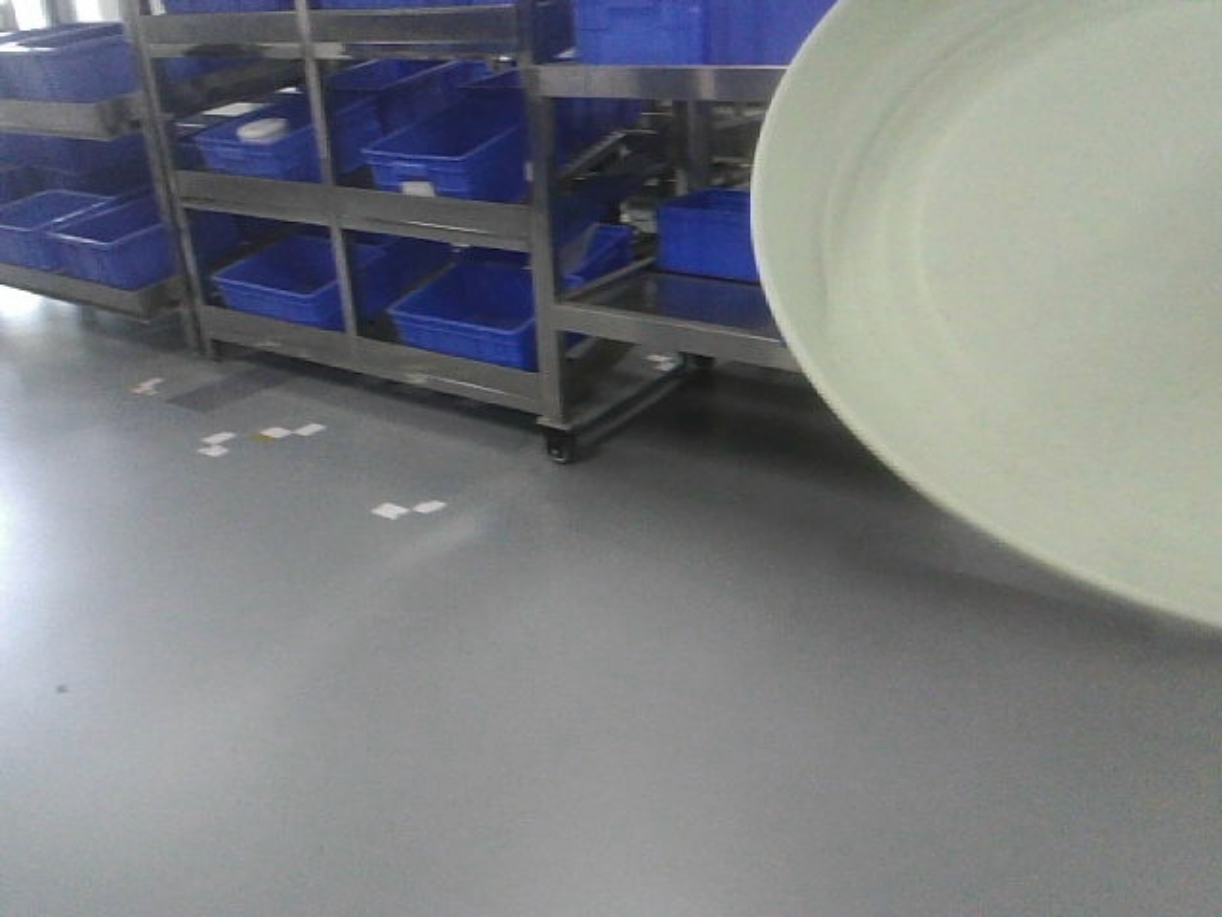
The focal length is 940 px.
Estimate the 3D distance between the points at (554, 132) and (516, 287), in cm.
42.0
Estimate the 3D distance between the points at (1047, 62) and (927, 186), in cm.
5.4
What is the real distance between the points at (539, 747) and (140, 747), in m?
0.592
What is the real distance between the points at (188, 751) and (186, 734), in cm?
3.2
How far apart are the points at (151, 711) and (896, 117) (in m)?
1.535
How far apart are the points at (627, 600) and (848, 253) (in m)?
1.512
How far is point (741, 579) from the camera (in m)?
1.770
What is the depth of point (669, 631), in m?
1.633
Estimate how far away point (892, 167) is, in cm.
25.6
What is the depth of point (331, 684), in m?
1.516
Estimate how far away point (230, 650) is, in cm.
159.7
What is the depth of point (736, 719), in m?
1.416
